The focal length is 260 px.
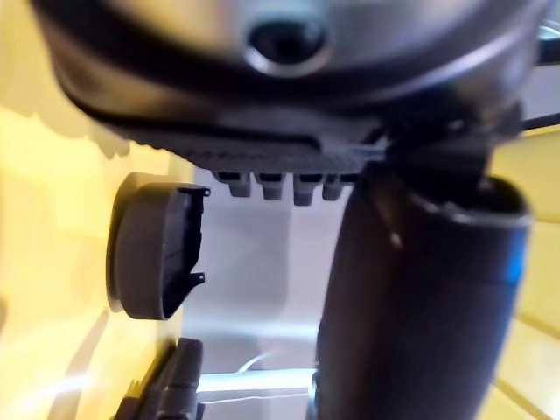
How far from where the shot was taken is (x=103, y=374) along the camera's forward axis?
0.21 metres

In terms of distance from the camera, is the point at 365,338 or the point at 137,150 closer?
the point at 365,338

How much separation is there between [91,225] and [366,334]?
0.20m

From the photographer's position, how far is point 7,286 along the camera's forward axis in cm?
11.6

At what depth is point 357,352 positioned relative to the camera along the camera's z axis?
0.06m

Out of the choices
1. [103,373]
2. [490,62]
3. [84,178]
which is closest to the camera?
[490,62]

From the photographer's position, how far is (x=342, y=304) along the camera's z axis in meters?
0.06

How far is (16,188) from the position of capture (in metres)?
0.12

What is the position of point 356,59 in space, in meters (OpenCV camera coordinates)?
(0.011, -0.027, 0.042)

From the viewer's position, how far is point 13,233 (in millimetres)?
118

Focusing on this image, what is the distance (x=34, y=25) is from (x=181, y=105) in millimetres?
139

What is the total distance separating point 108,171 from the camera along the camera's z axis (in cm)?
19.5

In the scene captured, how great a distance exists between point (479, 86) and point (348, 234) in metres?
0.04

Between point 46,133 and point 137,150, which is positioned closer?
point 46,133

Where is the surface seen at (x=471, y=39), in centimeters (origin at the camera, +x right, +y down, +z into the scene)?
(2.8, -2.9, 4.0)

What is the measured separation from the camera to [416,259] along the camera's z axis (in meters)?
0.04

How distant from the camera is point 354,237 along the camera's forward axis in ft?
0.19

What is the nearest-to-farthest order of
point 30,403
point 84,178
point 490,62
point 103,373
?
point 490,62, point 30,403, point 84,178, point 103,373

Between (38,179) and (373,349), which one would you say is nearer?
(373,349)

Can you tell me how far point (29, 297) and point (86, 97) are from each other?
13.6 cm

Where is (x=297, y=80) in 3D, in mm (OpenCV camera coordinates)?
(1, -25, 45)

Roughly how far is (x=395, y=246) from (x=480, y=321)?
1.8 centimetres

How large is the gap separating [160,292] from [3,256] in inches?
4.27
